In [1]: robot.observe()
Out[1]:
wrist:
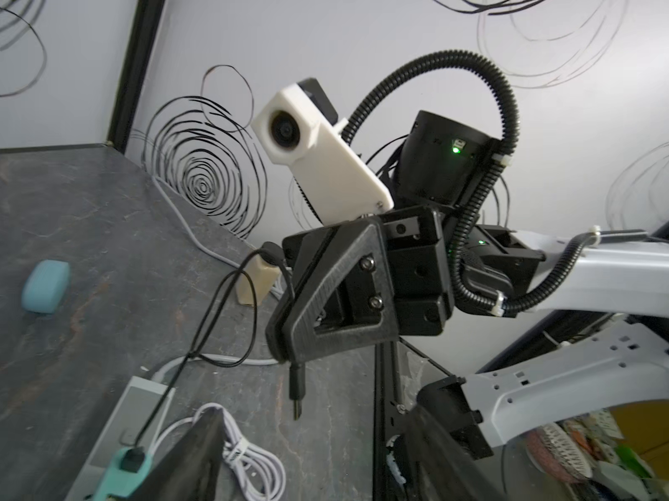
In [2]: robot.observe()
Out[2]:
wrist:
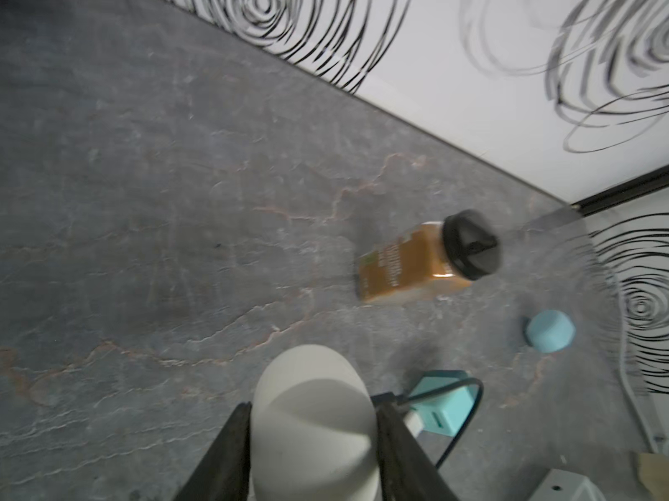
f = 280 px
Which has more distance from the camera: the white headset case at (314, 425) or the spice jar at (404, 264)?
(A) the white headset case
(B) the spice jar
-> (B) the spice jar
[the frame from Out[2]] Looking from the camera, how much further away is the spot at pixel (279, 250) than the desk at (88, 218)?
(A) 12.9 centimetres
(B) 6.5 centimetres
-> (B) 6.5 centimetres
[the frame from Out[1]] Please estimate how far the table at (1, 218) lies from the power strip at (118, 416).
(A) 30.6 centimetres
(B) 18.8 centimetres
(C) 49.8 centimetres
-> (A) 30.6 centimetres
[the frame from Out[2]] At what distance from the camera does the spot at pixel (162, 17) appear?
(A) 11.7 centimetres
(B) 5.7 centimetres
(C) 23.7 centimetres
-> (C) 23.7 centimetres
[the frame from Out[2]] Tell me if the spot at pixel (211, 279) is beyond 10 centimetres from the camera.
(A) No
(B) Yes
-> (B) Yes
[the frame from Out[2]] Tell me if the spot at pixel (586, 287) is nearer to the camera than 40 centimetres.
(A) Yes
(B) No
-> (B) No
